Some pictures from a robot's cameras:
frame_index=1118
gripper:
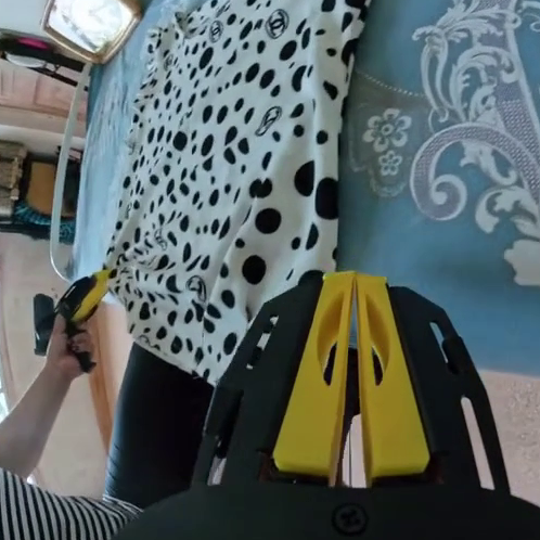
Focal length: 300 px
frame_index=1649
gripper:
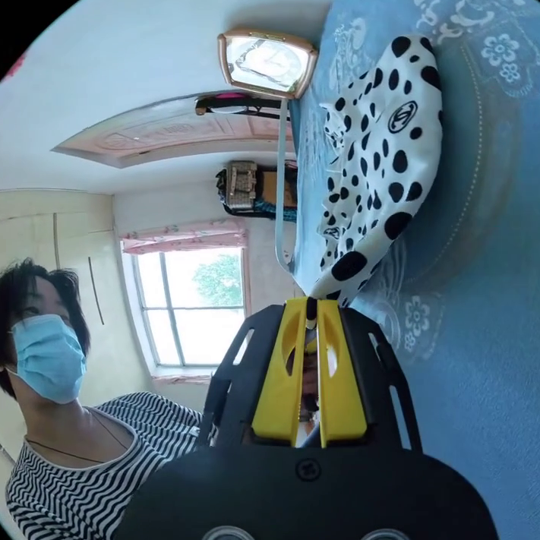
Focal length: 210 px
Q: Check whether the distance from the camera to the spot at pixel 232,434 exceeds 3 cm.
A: yes
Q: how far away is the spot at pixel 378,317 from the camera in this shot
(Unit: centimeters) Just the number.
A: 27.0
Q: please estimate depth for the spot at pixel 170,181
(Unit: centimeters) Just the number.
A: 323.1
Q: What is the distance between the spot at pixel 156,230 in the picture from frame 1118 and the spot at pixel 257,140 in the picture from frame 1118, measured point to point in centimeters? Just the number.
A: 28.6
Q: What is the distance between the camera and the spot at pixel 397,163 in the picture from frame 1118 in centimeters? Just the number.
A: 22.6
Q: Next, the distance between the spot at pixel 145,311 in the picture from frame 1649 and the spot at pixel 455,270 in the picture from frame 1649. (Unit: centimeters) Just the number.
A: 511.5
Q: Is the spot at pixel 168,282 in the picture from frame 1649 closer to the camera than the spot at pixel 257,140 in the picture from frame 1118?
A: no
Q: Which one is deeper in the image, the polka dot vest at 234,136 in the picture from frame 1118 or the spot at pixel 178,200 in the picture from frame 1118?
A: spot at pixel 178,200 in the picture from frame 1118
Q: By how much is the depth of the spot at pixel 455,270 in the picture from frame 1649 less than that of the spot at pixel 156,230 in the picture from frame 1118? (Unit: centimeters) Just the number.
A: 41.4
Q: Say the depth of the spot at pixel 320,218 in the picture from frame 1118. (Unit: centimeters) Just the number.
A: 25.6
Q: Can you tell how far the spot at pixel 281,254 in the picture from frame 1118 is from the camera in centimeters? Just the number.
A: 30.3
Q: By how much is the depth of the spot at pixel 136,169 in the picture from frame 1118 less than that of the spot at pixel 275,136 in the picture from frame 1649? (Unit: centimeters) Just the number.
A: 136.3
